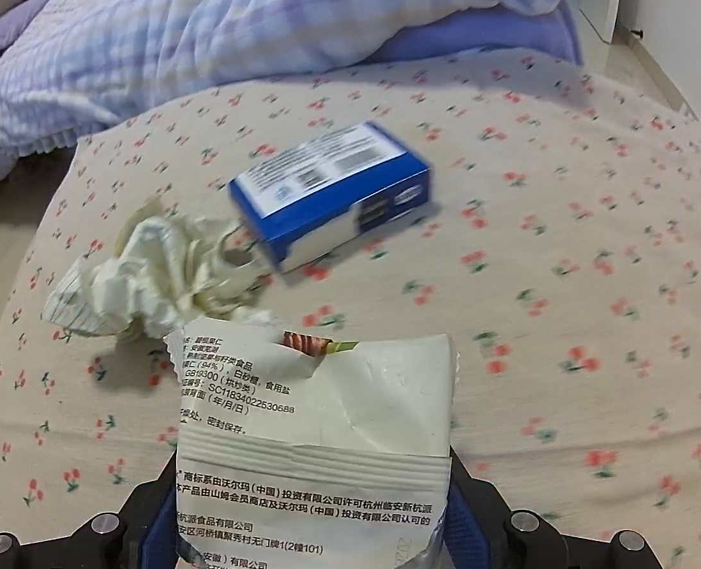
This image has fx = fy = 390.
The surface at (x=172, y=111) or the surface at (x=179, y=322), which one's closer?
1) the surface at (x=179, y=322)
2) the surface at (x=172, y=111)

1) the surface at (x=179, y=322)

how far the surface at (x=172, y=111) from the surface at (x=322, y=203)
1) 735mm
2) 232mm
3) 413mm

2) 232mm

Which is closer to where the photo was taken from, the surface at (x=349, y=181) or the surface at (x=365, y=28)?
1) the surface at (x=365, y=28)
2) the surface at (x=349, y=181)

2) the surface at (x=349, y=181)

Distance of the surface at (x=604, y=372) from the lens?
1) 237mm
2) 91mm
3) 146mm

3) 146mm

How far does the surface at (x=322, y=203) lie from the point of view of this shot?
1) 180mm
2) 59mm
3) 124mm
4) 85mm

1) 180mm

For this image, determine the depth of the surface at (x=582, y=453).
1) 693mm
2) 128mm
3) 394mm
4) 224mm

2) 128mm

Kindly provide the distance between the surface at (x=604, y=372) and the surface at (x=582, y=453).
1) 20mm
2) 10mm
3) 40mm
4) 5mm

3) 40mm

